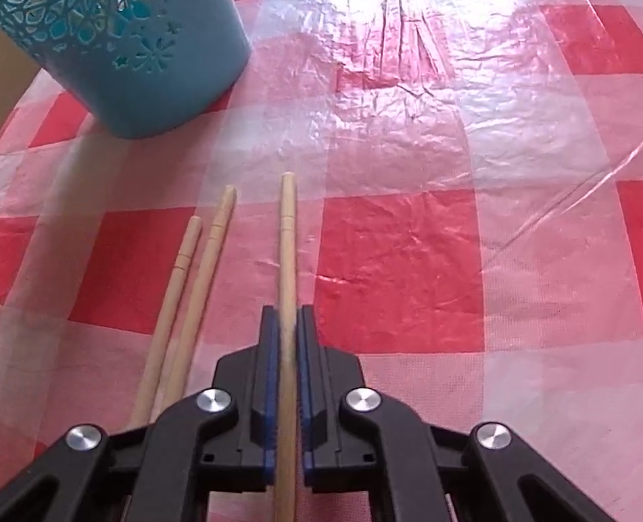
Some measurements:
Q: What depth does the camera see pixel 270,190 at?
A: 0.161 metres.
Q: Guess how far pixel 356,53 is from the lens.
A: 0.183 metres.
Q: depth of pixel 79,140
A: 0.217 metres.
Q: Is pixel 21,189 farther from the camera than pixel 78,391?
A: Yes.
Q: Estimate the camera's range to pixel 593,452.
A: 0.090 metres.
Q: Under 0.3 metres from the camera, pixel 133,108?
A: Yes.
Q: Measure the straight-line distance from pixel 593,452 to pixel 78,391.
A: 0.181 metres.
